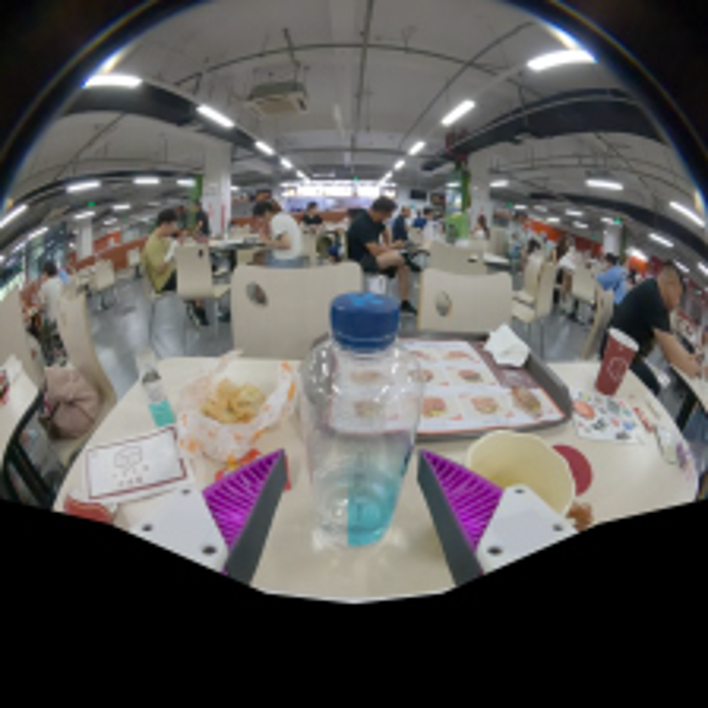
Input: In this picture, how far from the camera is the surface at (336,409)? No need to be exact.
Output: Estimated at 0.12m.
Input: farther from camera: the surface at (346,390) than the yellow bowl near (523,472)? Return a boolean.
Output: false
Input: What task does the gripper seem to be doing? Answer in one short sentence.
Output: It seems to be reaching for or gripping the clear bottle with the blue cap.
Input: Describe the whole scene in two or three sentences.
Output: A gripper with purple ribbed fingers is at a pale table in a busy food hall, with a clear bottle between its fingers. The table also holds a tray with a printed paper liner, some food in crumpled paper, a red cup and an open pale yellow container. Behind it, people sit at other tables under rows of ceiling lights.
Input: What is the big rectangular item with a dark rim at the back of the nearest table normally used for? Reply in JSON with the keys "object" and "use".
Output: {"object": "serving tray", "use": "carrying food and drinks to and from a table"}
